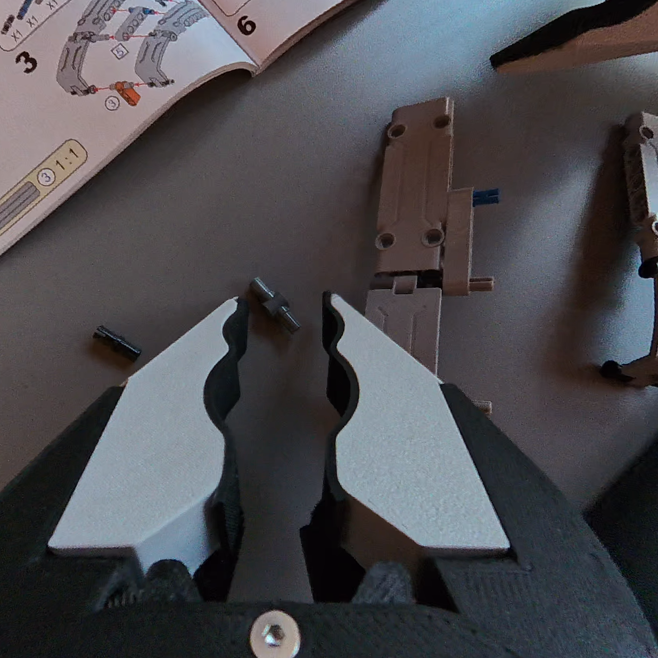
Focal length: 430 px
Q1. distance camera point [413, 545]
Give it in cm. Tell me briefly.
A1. The distance between the lens and point [413, 545] is 6.4 centimetres.

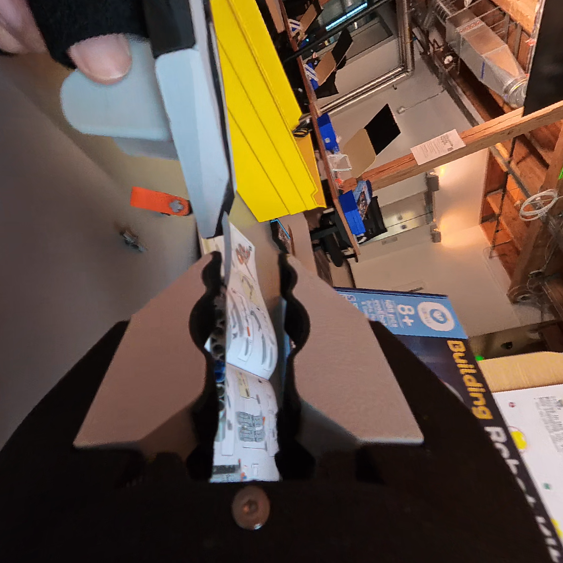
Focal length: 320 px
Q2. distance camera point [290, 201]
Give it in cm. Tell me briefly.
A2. The distance between the lens and point [290, 201] is 45.5 centimetres.

